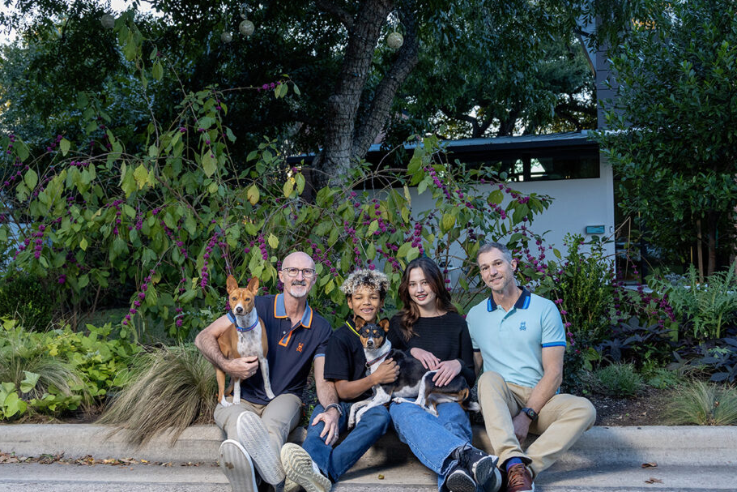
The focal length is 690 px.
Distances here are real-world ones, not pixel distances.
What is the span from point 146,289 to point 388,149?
9.07 meters

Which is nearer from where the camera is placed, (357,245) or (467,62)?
(357,245)

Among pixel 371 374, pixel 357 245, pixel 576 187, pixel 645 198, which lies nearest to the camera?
pixel 371 374

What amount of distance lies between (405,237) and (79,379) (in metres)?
2.81

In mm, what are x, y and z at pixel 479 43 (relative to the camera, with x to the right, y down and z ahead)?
(1775, -3251, 11043)

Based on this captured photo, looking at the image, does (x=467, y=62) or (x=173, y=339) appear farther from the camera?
(x=467, y=62)

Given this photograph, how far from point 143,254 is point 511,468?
345 centimetres

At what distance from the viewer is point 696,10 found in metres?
7.84

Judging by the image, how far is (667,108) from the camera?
7880mm

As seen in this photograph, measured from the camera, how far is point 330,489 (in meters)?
4.05

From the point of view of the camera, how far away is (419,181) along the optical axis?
5.48m

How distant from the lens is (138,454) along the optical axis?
4.78 m

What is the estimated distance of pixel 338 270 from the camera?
5.63 metres

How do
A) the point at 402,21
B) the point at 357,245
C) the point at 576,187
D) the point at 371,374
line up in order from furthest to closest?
the point at 576,187, the point at 402,21, the point at 357,245, the point at 371,374

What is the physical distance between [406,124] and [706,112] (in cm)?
680

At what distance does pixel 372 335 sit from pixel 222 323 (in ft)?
3.33

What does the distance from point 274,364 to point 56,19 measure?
10990 millimetres

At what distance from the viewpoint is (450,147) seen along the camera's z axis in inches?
600

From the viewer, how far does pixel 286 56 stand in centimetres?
1216

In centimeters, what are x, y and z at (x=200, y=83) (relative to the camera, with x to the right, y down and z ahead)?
(-292, -281, 1197)

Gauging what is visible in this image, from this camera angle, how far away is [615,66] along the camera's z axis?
8327 mm

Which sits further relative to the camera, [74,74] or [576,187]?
[576,187]

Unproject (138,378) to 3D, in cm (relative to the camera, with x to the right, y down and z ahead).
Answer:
(-170, 98, 513)
